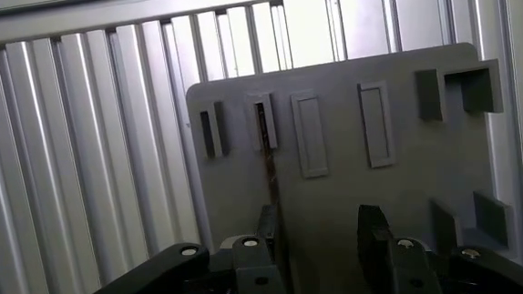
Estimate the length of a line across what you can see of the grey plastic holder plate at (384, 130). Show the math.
True span ≈ 20.5 cm
Edges: (206, 208), (488, 164)
Apparent span = √((488 − 206)² + (208 − 164)²) = 285 px
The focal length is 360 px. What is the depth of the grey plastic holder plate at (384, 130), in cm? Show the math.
Distance = focal length × true span ÷ apparent span = 360 × 20.5 ÷ 285 = 25.9 cm
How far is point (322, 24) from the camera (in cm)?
25.4
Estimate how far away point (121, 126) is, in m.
0.259
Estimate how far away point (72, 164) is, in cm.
26.0
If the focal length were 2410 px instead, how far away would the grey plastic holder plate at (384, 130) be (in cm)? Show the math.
Distance = focal length × true span ÷ apparent span = 2410 × 20.5 ÷ 285 = 173.4 cm
